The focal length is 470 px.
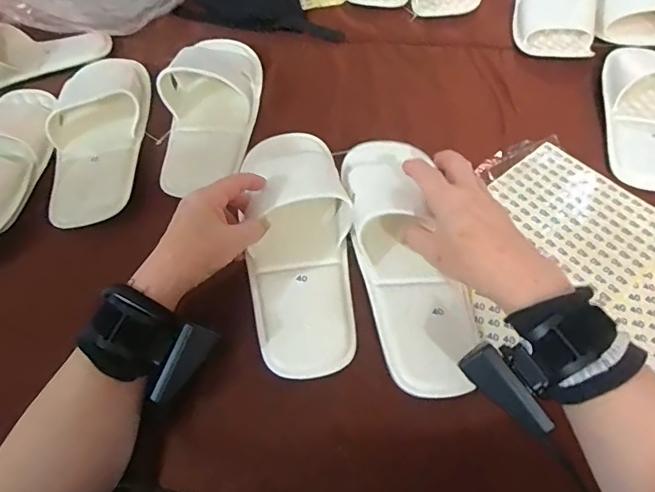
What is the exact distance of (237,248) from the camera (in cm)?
40.4

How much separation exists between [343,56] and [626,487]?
582 mm

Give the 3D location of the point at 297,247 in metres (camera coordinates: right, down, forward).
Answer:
(-0.031, 0.001, 0.488)

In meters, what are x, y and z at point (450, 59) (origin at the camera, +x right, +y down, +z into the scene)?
(0.169, -0.256, 0.643)

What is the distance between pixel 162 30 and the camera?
0.696 m

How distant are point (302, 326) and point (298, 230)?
0.111 metres

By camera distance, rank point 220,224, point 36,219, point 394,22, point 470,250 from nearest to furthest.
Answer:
point 470,250
point 220,224
point 36,219
point 394,22

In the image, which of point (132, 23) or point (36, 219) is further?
point (132, 23)

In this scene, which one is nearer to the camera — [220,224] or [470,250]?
[470,250]

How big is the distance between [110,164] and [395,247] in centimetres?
34.6

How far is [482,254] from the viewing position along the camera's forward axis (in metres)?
0.327

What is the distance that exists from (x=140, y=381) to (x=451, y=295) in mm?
277

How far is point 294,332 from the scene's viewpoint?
0.419 m

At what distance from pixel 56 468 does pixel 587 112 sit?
656mm

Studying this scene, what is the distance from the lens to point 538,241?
47.8cm

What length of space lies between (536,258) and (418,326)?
12.8 centimetres

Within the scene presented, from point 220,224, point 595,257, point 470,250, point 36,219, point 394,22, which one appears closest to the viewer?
point 470,250

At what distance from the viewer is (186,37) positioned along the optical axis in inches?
26.84

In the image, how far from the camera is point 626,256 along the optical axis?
0.466 m

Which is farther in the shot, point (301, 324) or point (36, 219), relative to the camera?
point (36, 219)

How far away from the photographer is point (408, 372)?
0.394 meters

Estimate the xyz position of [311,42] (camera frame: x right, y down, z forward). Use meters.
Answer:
(-0.024, -0.297, 0.683)

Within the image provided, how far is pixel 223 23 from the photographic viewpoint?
696 millimetres
